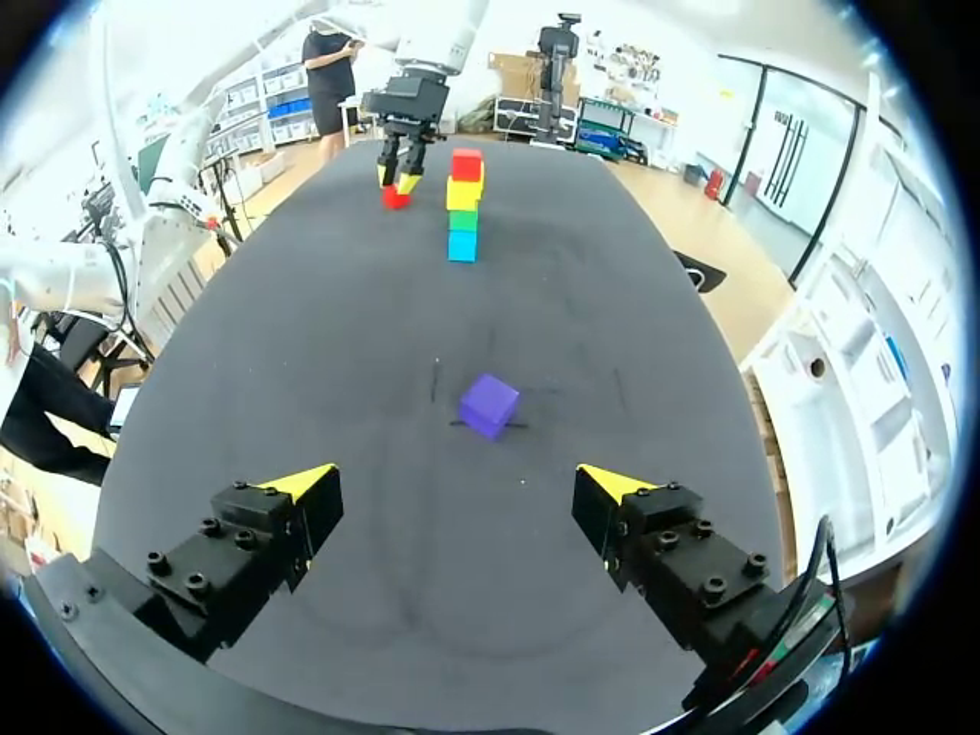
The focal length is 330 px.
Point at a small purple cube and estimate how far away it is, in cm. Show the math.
Position in the image: (487, 405)
Endpoints: (468, 391), (508, 419)
Apparent span = sqrt((508 - 468)**2 + (419 - 391)**2) = 49 px
True span ~ 3.3 cm
Depth = focal length * true span / apparent span = 330 * 3.3 / 49 = 22.2 cm
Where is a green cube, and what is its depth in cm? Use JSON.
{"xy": [461, 221], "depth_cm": 32.9}
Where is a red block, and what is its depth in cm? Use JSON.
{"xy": [467, 160], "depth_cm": 28.7}
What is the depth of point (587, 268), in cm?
36.3
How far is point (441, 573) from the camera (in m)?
0.169
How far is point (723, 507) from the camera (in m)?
0.186
